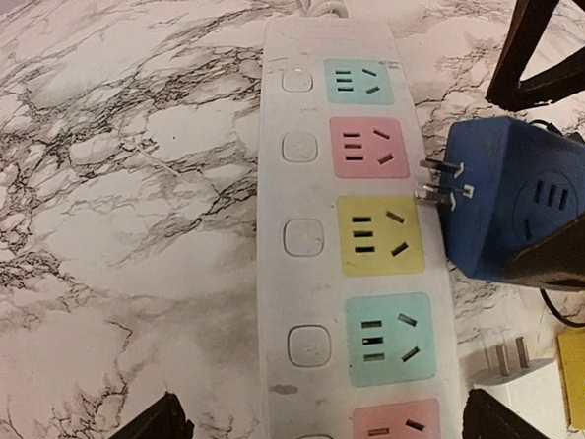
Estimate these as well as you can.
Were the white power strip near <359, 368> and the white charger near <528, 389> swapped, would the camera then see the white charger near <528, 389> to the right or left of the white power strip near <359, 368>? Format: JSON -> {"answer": "left"}
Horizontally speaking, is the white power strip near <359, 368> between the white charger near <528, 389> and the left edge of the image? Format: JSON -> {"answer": "yes"}
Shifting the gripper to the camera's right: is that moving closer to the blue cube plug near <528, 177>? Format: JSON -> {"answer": "yes"}
